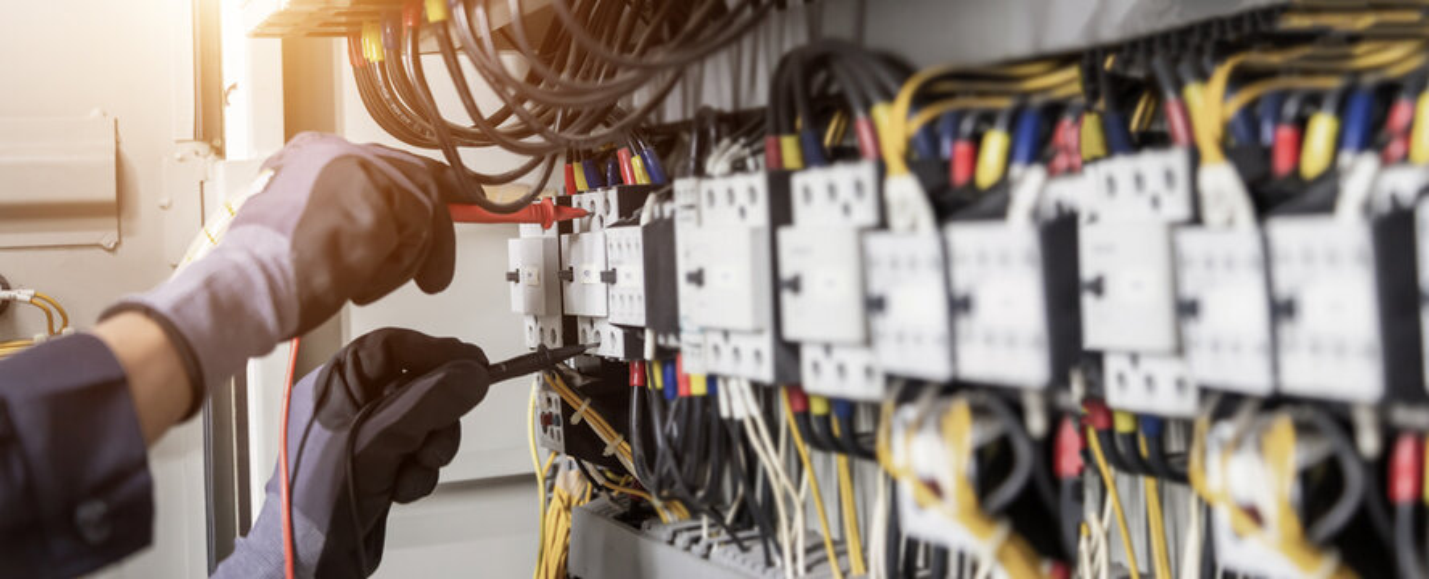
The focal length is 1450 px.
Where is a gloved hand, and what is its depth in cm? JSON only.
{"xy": [306, 253], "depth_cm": 63.1}
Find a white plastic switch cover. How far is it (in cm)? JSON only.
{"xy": [684, 272], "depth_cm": 64.3}
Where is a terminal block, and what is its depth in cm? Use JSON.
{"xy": [831, 279], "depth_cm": 56.3}
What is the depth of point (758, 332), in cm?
60.7
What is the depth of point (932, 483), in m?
0.521
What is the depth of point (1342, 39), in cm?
49.5
